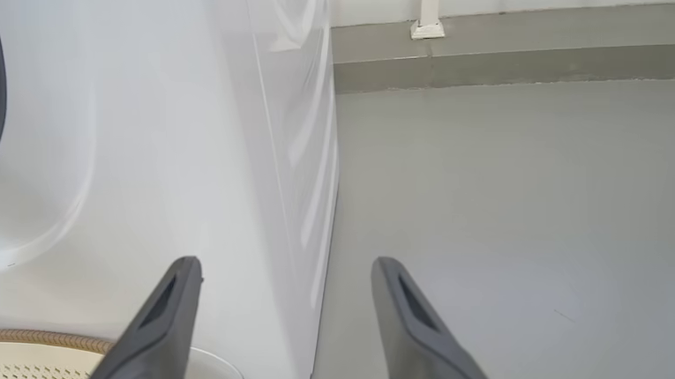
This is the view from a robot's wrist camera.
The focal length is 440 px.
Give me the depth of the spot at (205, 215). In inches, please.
Its depth is about 10 inches.
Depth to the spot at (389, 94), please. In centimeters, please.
Around 90 centimeters.
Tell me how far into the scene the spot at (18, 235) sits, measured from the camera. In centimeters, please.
I'd estimate 29 centimeters.
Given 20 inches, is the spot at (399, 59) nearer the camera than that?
Nope.
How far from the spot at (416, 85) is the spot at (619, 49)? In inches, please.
Somewhere around 14 inches.
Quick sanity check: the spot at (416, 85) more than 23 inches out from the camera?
Yep.
